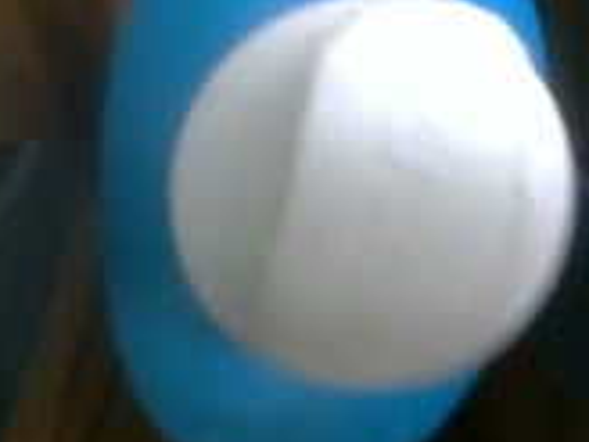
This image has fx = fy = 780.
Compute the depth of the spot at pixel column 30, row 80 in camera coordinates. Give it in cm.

13.5 centimeters.

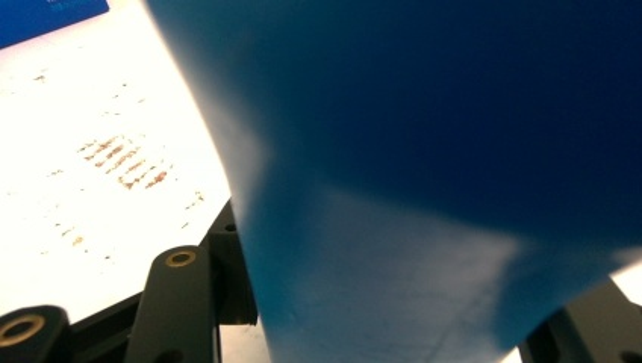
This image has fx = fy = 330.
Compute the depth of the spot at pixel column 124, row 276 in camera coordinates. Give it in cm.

16.8 centimeters.

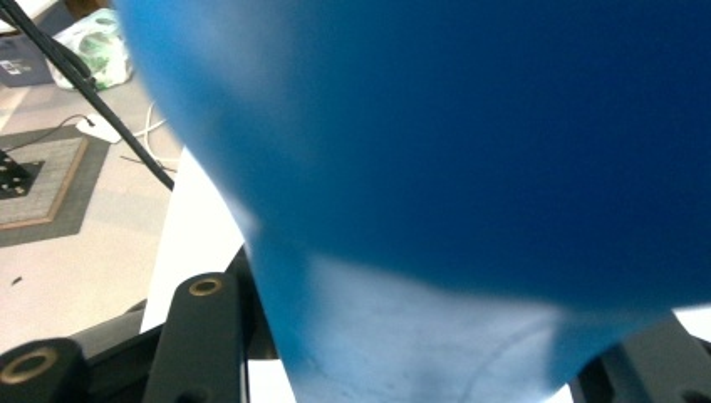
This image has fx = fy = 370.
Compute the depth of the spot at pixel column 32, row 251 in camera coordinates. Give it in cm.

108.9 centimeters.

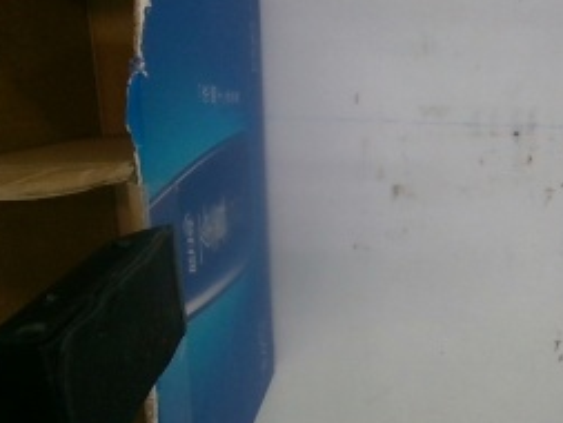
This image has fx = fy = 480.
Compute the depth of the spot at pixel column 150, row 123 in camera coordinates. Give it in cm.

13.6 centimeters.

